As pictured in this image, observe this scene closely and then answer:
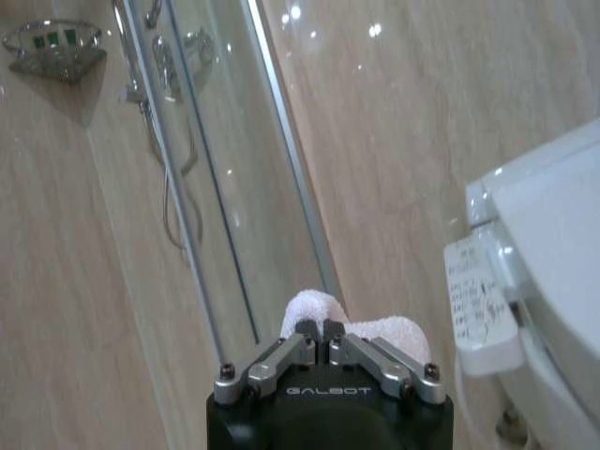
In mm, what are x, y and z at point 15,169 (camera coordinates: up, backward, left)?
(148, -955, 911)

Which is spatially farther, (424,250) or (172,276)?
(172,276)

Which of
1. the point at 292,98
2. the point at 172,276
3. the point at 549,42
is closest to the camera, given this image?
the point at 549,42

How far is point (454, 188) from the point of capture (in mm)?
733

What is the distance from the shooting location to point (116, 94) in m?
1.080

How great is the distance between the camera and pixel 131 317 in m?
1.083

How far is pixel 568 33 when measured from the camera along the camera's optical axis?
637mm

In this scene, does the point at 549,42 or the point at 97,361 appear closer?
the point at 549,42

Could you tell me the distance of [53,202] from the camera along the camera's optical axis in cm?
100.3

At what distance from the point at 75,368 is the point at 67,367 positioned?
0.78 inches

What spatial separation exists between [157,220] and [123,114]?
31.4 centimetres

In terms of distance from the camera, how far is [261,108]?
846mm

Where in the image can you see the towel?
[323, 314]

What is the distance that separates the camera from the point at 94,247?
1052 mm

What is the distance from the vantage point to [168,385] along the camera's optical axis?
107.1cm

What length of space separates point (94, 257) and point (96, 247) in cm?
2.6

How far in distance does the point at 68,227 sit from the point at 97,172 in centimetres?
18.1

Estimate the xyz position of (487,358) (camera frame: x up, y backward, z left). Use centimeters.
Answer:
(-11.6, -36.1, -22.5)
